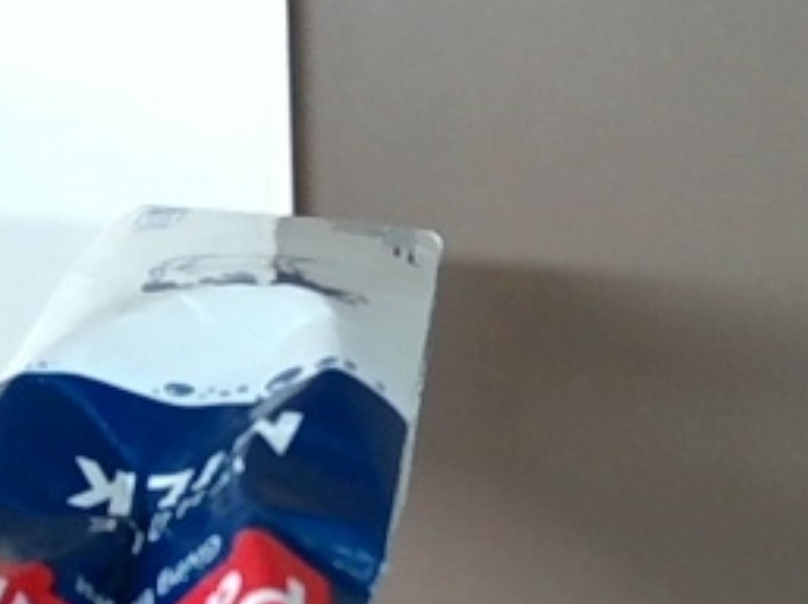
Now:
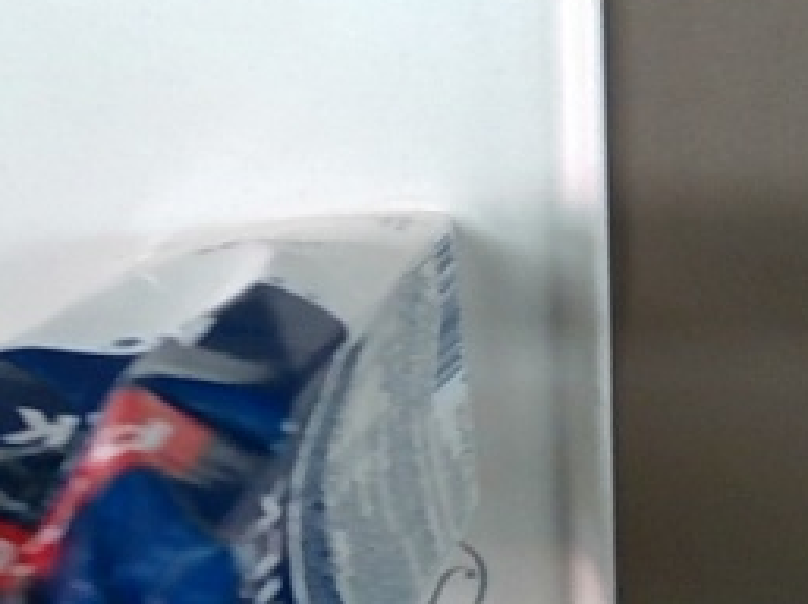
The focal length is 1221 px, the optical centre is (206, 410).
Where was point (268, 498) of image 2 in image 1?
moved
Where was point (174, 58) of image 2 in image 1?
[42, 28]
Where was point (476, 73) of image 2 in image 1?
[221, 49]
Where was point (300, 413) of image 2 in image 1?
moved
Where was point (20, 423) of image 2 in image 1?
moved
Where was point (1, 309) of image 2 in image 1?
out of view
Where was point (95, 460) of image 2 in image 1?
moved
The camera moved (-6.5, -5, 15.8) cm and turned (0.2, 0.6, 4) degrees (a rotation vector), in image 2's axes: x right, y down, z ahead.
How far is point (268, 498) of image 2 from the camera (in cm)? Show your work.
Match in image 1: it moved, so can't triangulate
Depth ≈ 12.8 cm
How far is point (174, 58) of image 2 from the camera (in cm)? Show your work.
Match in image 1: (42, 28)
Lens distortion: small
With the camera's turn undone = (42, 28) rotated by (-0.2, -0.6, -4) degrees = (3, 45)
Shift in x = 3 - 174 = -171 px
Pixels from centre = 3 - 206 = -203 px
Depth = (focal length × move right - pixels from centre × move ahead) / shift = (1221 × (-6.5) - (-203) × 15.8) / (-171) = (-7936.5 - (-3207.4)) / (-171) = -4729.1 / (-171) = 27.7 cm
